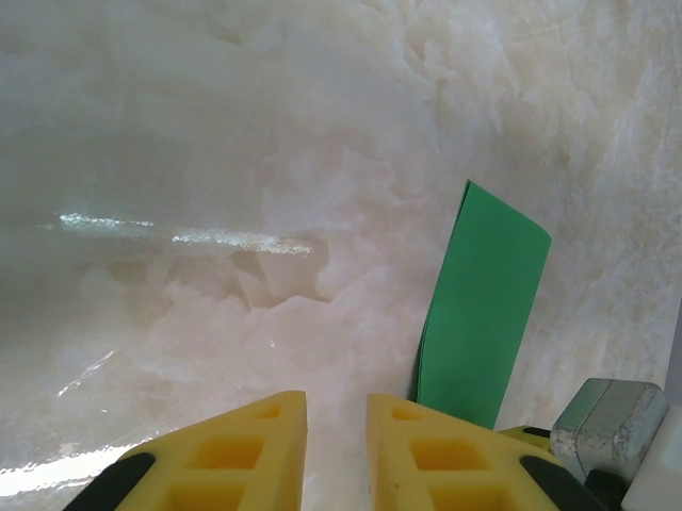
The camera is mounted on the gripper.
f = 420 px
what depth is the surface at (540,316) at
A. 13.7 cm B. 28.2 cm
B. 28.2 cm
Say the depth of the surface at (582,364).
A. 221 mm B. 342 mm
B. 342 mm
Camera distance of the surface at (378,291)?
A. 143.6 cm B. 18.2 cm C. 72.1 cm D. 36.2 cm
B. 18.2 cm
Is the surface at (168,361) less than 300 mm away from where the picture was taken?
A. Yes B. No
A. Yes
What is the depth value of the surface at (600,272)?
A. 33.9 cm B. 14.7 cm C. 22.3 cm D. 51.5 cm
A. 33.9 cm
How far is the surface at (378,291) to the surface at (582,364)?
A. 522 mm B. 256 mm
B. 256 mm
